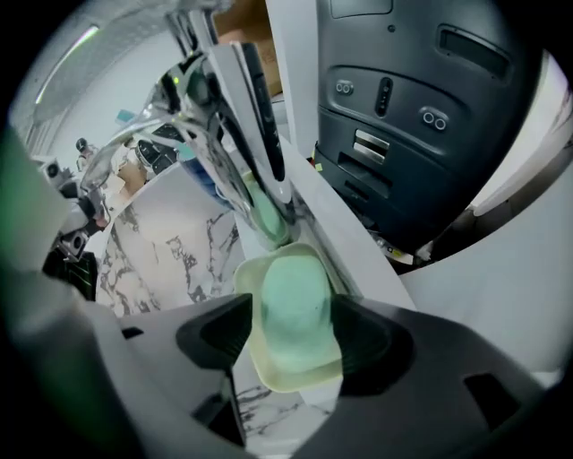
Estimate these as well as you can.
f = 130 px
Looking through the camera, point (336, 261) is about 11cm away.
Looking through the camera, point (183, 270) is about 28cm away.
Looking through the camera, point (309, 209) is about 12cm away.
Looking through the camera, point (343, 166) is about 45cm away.
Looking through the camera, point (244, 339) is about 7cm away.
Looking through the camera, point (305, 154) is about 74cm away.
